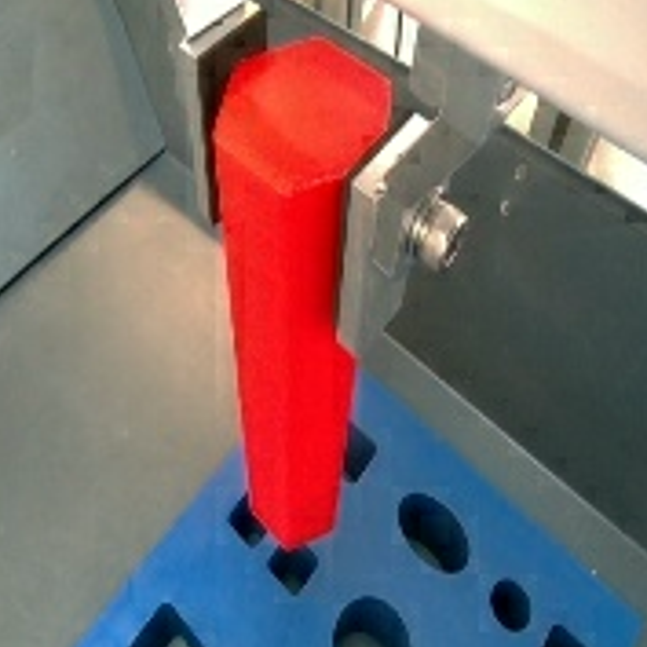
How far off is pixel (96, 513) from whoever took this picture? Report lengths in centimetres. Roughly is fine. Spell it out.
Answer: thirty-eight centimetres
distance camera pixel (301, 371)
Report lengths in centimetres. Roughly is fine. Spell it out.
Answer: fourteen centimetres
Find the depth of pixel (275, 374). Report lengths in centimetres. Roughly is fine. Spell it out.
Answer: fourteen centimetres
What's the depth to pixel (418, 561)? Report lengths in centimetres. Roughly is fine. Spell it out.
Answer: thirty-three centimetres
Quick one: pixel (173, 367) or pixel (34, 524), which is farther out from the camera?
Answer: pixel (173, 367)
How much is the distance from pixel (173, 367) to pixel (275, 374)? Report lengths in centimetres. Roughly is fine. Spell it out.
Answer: thirty-two centimetres
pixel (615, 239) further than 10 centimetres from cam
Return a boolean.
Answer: true
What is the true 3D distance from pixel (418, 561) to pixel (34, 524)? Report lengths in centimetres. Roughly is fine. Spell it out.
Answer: twenty-six centimetres
